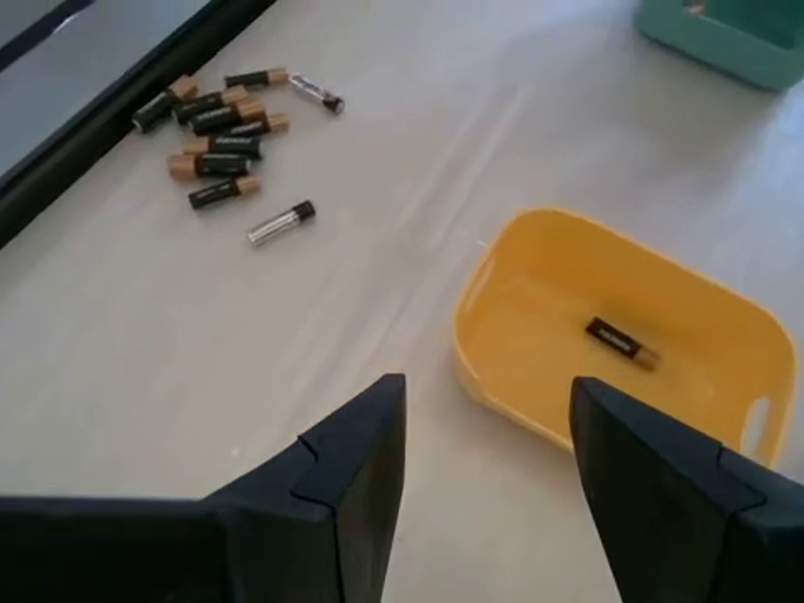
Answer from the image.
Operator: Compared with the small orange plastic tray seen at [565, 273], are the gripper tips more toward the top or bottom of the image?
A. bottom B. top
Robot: A
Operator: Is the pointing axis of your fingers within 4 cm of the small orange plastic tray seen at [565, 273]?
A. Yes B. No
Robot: B
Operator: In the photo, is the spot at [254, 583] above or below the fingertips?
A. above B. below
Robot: B
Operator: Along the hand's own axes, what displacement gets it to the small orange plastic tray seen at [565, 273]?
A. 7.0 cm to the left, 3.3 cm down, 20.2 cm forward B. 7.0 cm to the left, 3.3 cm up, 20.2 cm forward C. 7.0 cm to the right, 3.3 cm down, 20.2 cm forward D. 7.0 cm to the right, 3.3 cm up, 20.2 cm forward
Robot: C
